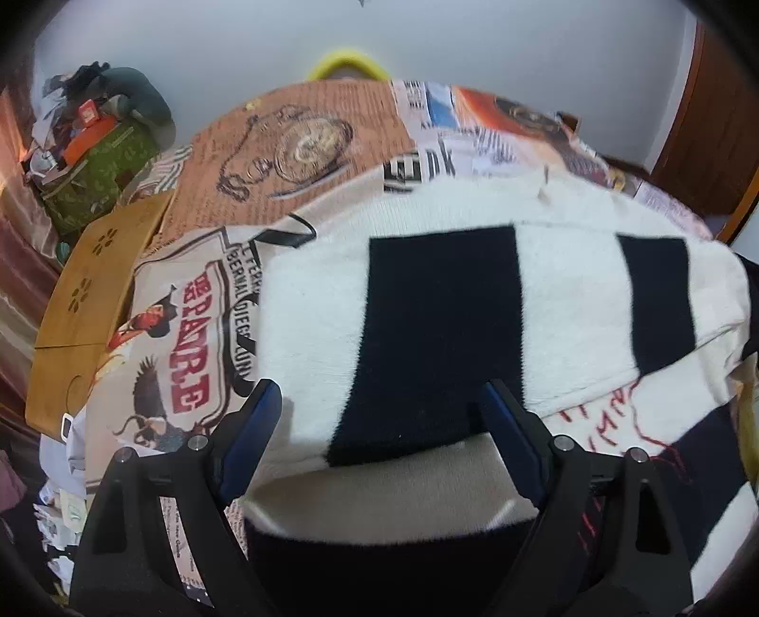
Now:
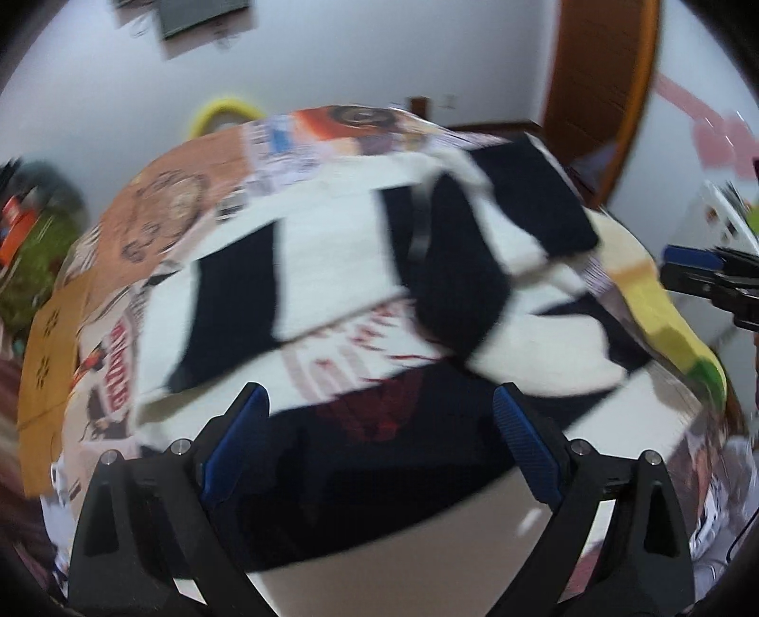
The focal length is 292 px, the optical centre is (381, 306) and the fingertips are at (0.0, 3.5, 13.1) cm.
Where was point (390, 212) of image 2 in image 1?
[632, 271]
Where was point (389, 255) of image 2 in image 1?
[631, 328]
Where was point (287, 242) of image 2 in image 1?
[524, 268]
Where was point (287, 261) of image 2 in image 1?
[527, 297]
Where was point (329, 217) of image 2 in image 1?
[573, 251]
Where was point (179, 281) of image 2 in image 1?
[333, 259]
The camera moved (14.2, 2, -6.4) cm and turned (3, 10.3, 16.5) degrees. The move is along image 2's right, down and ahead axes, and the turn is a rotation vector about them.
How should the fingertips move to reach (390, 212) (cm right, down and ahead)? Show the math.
In image 1: (632, 271)
Lens distortion: too large to triangulate
Depth by eye ≈ 26.7 cm
Right of the camera ≈ 0.9 cm
Down from the camera ≈ -8.9 cm
From the fingertips = (right, down, depth) − fingertips = (0.9, -8.9, 26.7) − (0.0, 3.5, 13.1) = (0.9, -12.4, 13.6) cm
If I closed now, would that point be between the fingertips? no
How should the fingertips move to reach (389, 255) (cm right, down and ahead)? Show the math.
In image 1: (631, 328)
Lens distortion: too large to triangulate
Depth by eye ≈ 24.6 cm
Right of the camera = (x − centre x) × depth ÷ focal length = (389 − 381) × 24.6 ÷ 292 = 0.7 cm
Down from the camera = (y − centre y) × depth ÷ focal length = (255 − 306) × 24.6 ÷ 292 = -4.3 cm
From the fingertips = (right, down, depth) − fingertips = (0.7, -4.3, 24.6) − (0.0, 3.5, 13.1) = (0.7, -7.8, 11.5) cm
If I closed now, would that point be between the fingertips? no
